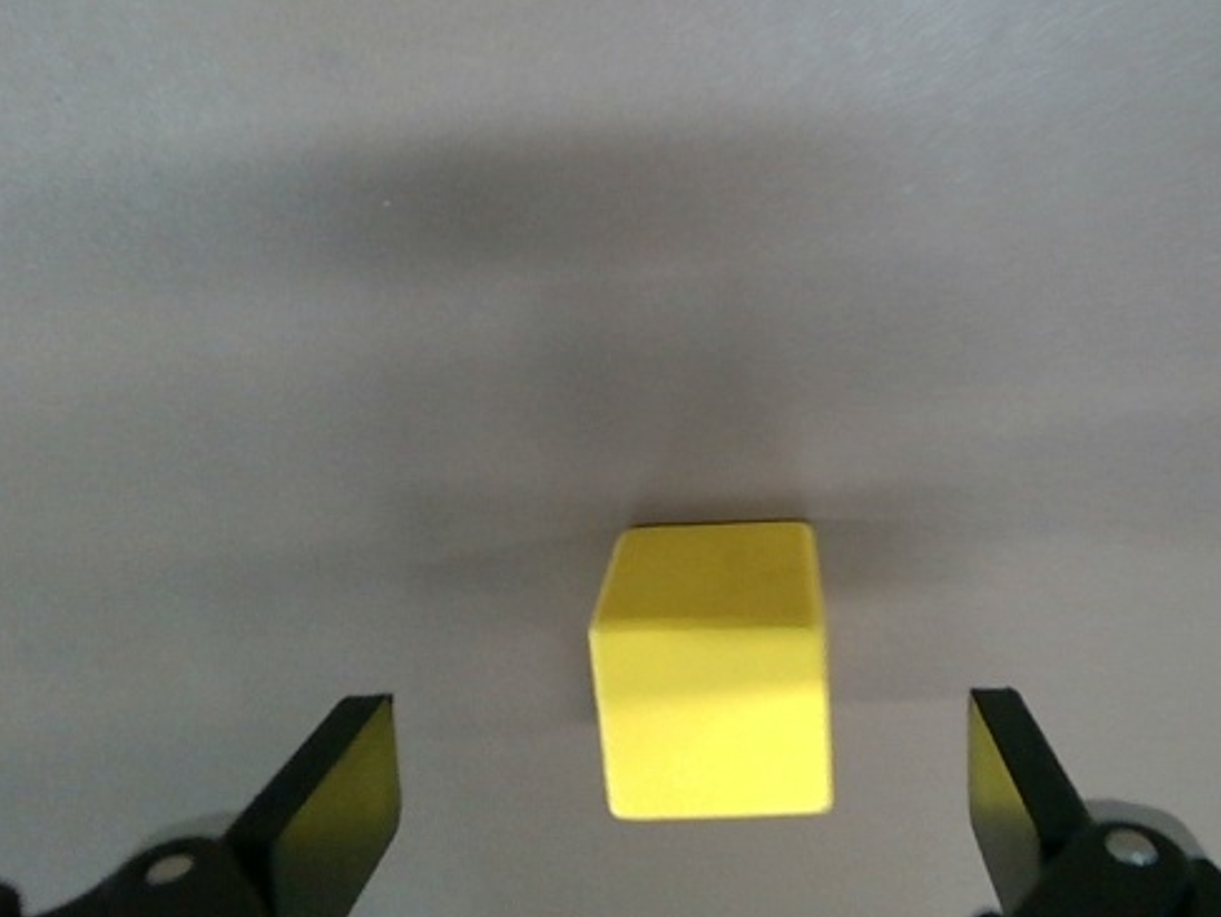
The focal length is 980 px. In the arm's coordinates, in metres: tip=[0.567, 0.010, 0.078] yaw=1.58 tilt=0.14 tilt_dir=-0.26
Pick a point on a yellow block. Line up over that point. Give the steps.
Yellow block: pixel (709, 614)
Where the gripper would land: (713, 508)
Offset right in the image ≈ 0.001 m
Offset up in the image ≈ -0.008 m
Image right, in the arm's axes = (cos(yaw), sin(yaw)) = (cos(1.58), sin(1.58)) = (-0.009, 1.000)
Image up, in the arm's axes = (-sin(yaw), cos(yaw)) = (-1.000, -0.009)
Move = offset right × image right + offset up × image up = 0.001 × (-0.009, 1.000) + (-0.008) × (-1.000, -0.009) = (0.008, 0.001) m
Target = tip + move = (0.567, 0.010) + (0.008, 0.001) = (0.575, 0.011) m
Length of the move = √(0.008² + 0.001²) = 0.008 m
Lined up before the move (within 0.02 m)? 0.008 < 0.02, so yes
